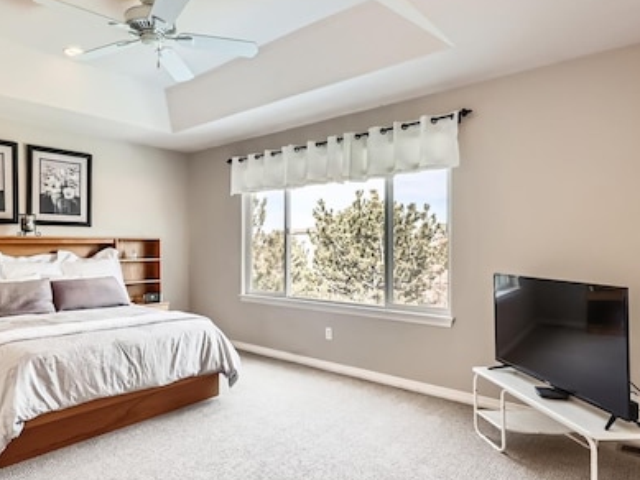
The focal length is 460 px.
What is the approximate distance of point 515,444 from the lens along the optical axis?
9.58ft

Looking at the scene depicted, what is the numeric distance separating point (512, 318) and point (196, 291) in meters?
3.80

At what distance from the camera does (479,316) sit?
3.57 m

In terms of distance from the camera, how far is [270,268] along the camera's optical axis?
4.98 m

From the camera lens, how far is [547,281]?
2.78m

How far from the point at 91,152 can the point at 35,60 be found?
1315mm

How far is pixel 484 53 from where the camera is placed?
3082 mm

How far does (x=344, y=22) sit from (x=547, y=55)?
52.0 inches

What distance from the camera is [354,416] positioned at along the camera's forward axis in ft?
10.7

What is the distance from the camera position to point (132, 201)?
5.13 meters

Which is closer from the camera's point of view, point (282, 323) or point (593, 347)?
point (593, 347)

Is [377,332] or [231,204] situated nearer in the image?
[377,332]

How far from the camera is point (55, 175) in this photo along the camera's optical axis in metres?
4.42

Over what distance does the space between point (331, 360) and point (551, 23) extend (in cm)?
312

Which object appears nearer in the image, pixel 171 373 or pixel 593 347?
pixel 593 347

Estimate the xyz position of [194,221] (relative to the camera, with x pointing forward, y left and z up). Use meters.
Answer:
(5.62, 1.59, 0.24)

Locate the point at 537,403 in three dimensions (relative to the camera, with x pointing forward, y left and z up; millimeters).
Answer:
(2551, -1127, -867)

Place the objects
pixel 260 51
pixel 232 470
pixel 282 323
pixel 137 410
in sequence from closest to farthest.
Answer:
pixel 232 470, pixel 137 410, pixel 260 51, pixel 282 323

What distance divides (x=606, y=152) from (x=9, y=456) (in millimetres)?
3956

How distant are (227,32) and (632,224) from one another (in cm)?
294

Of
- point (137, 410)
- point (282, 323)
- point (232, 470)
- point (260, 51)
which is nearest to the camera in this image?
point (232, 470)

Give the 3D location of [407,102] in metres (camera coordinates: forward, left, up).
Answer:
(3.94, -0.70, 1.14)

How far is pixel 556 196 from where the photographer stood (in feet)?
10.7
